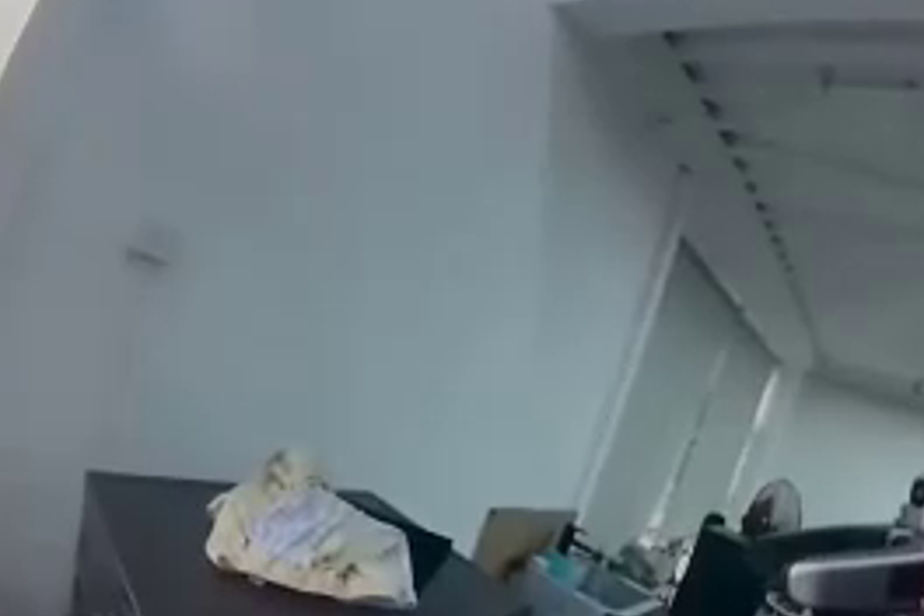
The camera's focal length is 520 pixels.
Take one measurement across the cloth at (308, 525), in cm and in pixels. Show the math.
Physical size ≈ 31.6 cm
Edge pixels: (216, 502), (406, 550)
Apparent size = √((406 − 216)² + (550 − 502)²) = 196 px
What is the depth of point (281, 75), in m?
1.004
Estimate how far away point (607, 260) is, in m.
2.092
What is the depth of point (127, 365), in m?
0.951
